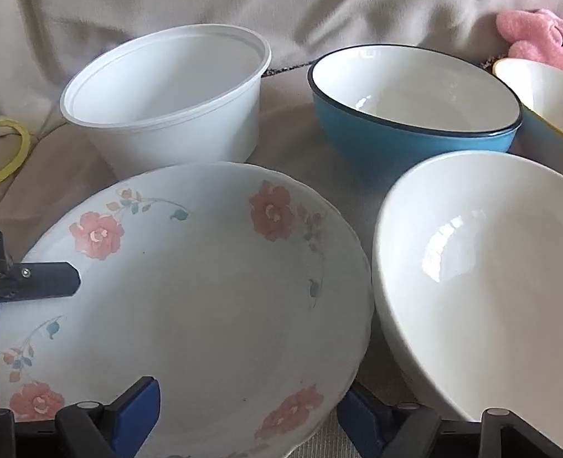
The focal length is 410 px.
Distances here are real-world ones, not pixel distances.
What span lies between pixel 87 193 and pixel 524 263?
310 millimetres

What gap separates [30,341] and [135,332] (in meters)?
0.053

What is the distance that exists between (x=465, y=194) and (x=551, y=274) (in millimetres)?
73

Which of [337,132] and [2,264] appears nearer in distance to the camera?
[2,264]

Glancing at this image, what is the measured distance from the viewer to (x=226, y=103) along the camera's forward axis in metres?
0.225

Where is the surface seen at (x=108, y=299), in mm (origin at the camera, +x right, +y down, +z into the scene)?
(-88, 34, 195)

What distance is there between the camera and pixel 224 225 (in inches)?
8.99

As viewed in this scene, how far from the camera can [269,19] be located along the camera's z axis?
1.402 feet

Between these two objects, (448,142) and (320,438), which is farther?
(448,142)

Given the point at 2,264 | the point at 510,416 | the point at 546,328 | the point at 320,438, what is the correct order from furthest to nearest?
the point at 546,328 → the point at 320,438 → the point at 2,264 → the point at 510,416

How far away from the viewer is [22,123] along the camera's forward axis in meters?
0.429

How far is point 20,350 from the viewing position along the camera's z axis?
0.153 metres

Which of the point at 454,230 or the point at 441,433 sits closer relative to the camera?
the point at 441,433

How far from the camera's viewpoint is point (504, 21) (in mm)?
413

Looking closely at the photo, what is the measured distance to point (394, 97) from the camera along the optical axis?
30.1cm

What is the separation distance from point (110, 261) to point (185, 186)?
0.060 metres

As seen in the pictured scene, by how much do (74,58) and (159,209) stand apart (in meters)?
0.343

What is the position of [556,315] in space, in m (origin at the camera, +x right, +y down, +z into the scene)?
(0.159, 0.043, 0.196)

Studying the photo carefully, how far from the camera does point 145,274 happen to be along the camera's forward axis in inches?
8.32

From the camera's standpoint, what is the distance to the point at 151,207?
22.5 cm

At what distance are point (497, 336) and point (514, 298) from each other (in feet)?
0.085

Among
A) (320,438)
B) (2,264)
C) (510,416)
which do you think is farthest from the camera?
(320,438)

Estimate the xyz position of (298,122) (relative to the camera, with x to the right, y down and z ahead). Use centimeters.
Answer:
(1.5, -8.9, 33.8)
